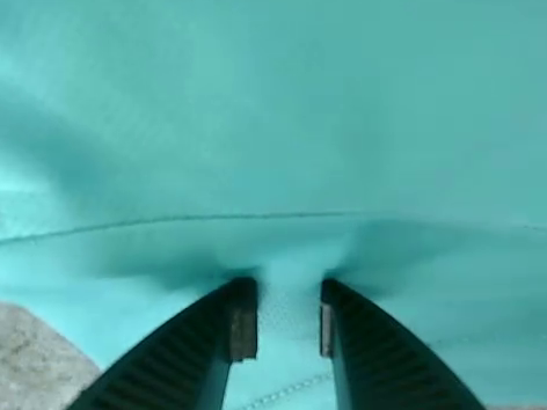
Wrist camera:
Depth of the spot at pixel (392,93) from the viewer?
11.3 cm.
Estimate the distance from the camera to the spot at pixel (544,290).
12.9 cm.
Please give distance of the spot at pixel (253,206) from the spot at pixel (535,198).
6.5 cm.
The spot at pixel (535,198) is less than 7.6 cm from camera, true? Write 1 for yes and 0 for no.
0
